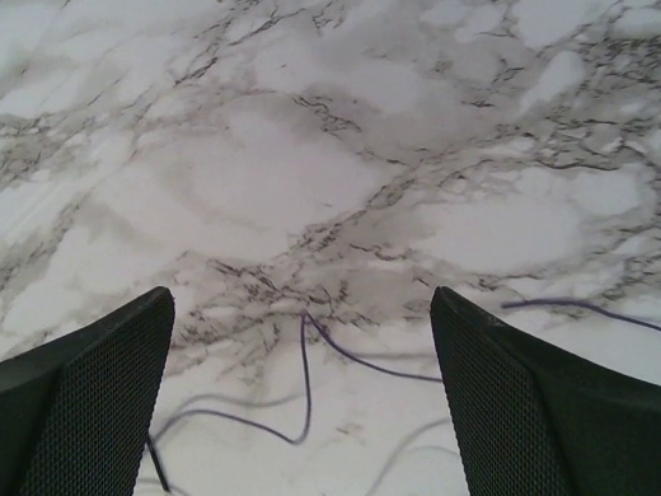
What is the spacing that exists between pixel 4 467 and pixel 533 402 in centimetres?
8.2

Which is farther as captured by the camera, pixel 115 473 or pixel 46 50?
pixel 46 50

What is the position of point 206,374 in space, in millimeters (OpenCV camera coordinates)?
(-68, 69, 272)

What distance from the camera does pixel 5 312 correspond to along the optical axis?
0.952ft

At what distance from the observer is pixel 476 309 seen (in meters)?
0.128

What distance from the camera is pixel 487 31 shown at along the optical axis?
26.8cm

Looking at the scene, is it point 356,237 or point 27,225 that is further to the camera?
point 27,225

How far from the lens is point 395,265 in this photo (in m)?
0.264

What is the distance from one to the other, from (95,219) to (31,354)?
0.713 feet

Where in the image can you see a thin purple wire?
(306, 372)

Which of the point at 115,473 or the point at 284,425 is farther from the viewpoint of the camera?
the point at 284,425

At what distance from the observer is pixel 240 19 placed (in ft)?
0.936

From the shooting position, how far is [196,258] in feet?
0.911

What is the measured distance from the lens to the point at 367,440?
0.850 ft

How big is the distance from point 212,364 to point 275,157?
0.391 ft

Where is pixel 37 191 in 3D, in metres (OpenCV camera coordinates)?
(-0.178, -0.034, 0.293)

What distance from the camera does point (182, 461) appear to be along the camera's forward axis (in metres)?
0.270

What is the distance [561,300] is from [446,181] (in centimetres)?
8.3
